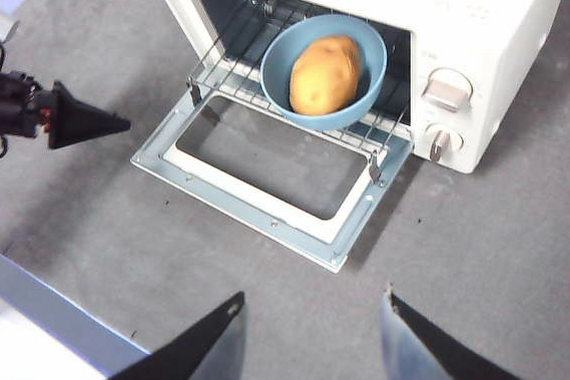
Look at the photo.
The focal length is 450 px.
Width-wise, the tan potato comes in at 6cm.
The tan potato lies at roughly 41cm from the camera.
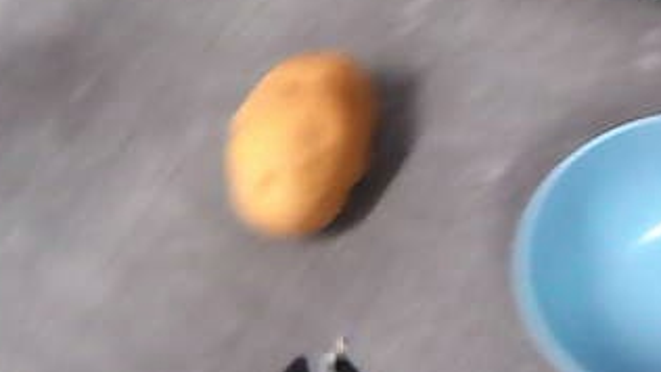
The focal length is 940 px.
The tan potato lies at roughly 43cm from the camera.
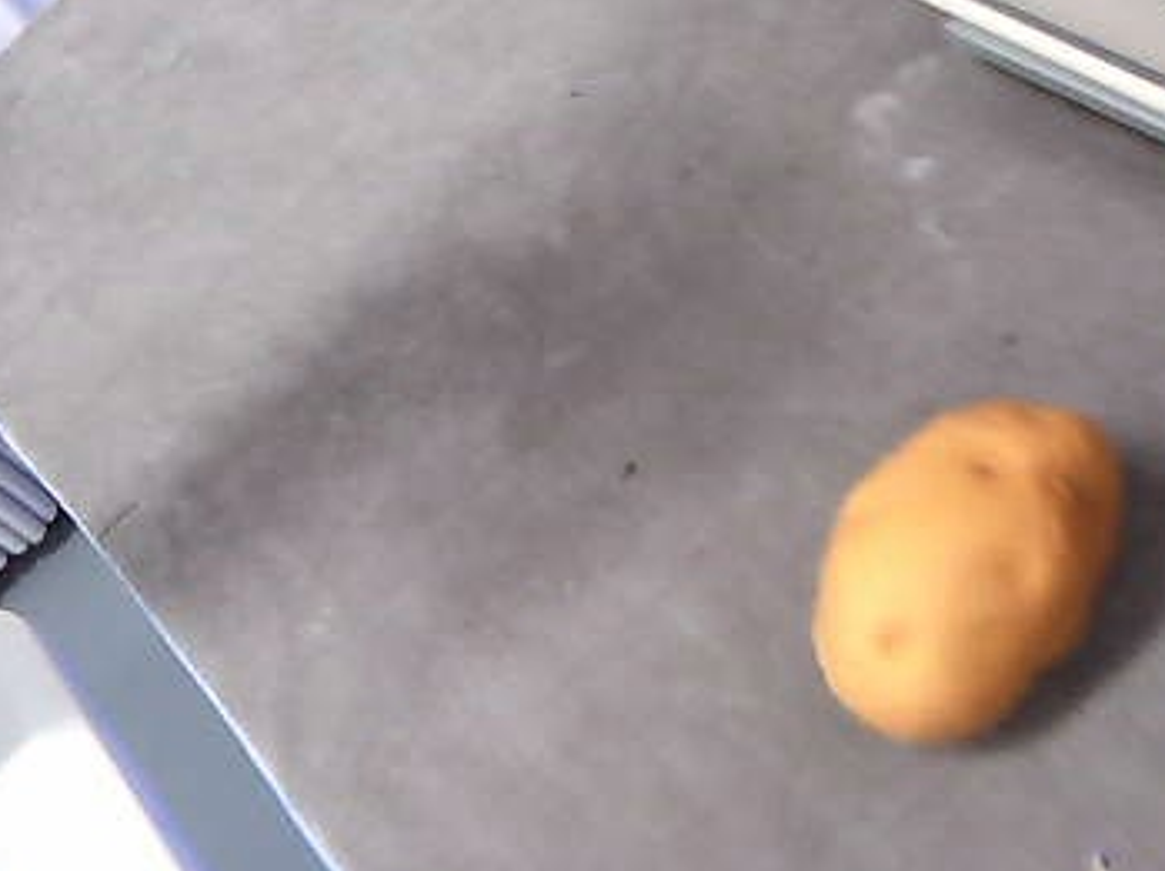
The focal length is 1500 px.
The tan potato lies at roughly 36cm from the camera.
